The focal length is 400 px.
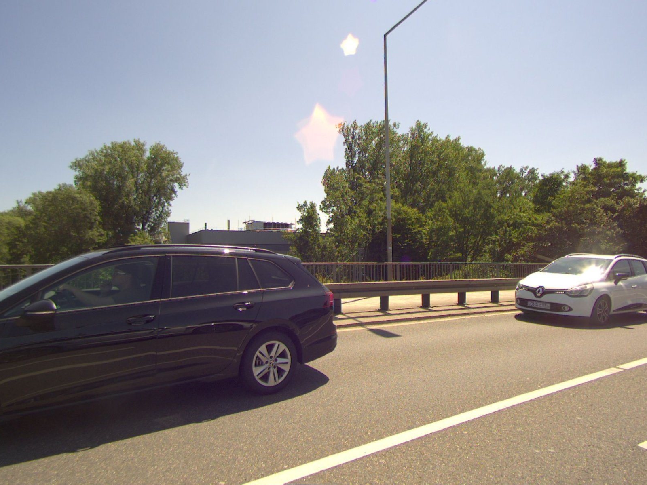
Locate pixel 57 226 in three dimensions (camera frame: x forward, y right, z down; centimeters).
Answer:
(6984, -4813, -271)

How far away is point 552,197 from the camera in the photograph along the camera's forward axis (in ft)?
97.5

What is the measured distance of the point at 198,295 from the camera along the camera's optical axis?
366 cm

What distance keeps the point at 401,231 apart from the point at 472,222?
27.7 feet

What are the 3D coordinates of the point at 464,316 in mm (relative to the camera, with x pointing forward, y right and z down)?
(8730, 3024, 1541)

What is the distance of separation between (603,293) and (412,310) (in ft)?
13.1

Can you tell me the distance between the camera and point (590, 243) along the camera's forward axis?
1047 inches

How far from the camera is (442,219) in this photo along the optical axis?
46820mm

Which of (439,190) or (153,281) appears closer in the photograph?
(153,281)

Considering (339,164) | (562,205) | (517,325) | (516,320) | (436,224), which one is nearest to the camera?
(517,325)

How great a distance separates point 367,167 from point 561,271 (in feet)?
196

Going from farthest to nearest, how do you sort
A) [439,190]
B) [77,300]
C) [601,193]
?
1. [439,190]
2. [601,193]
3. [77,300]

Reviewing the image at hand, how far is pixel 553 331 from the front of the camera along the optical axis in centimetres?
739

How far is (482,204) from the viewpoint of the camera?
43883 millimetres

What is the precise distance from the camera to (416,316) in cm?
867

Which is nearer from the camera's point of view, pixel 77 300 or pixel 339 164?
pixel 77 300

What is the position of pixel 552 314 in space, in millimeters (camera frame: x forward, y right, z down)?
(9304, 5203, 1578)

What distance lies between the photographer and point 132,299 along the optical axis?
355 centimetres

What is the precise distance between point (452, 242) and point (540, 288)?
46.3 m

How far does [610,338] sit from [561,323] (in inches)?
53.9

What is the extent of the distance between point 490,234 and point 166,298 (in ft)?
132

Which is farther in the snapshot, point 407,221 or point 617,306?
point 407,221

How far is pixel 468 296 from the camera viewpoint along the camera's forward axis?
1170cm
